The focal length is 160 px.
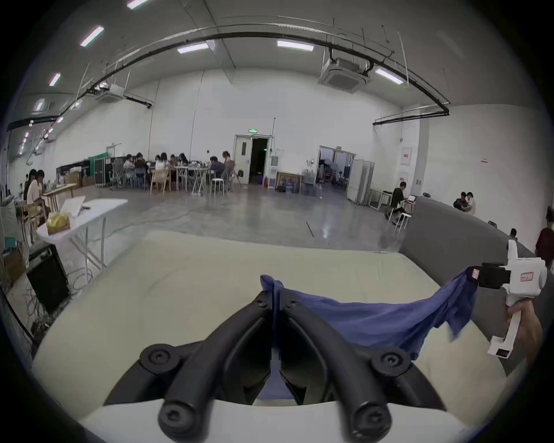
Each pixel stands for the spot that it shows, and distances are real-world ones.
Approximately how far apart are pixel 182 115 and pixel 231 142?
283.7cm

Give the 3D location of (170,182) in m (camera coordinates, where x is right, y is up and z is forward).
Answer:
(-3.579, 1.347, 4.683)

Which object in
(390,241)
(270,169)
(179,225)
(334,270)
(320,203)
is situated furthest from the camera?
(270,169)

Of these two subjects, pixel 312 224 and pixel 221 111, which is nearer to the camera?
pixel 312 224

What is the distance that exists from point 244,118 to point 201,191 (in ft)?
12.13

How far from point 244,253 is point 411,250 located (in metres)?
1.25

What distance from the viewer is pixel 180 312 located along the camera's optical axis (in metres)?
0.45

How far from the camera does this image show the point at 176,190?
15.083 ft

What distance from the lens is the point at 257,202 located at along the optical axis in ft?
14.22

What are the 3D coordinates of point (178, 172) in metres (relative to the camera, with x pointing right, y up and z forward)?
(-3.167, 1.611, 4.516)

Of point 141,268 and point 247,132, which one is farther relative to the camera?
point 247,132

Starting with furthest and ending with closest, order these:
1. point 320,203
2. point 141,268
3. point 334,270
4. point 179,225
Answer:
1. point 320,203
2. point 179,225
3. point 334,270
4. point 141,268

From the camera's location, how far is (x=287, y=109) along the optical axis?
19.033 ft

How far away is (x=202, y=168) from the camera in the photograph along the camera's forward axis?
4.20 m

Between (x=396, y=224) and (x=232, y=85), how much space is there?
318.36 inches

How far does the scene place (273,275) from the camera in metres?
0.75

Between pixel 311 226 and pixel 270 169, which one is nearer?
pixel 311 226

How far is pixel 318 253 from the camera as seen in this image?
1013mm

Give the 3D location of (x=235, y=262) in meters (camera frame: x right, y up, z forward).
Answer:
(-0.217, -0.206, 0.809)

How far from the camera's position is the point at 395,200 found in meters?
4.05

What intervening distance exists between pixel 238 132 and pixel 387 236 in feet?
21.17

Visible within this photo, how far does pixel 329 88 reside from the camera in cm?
540.4

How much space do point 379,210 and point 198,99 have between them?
354.32 inches
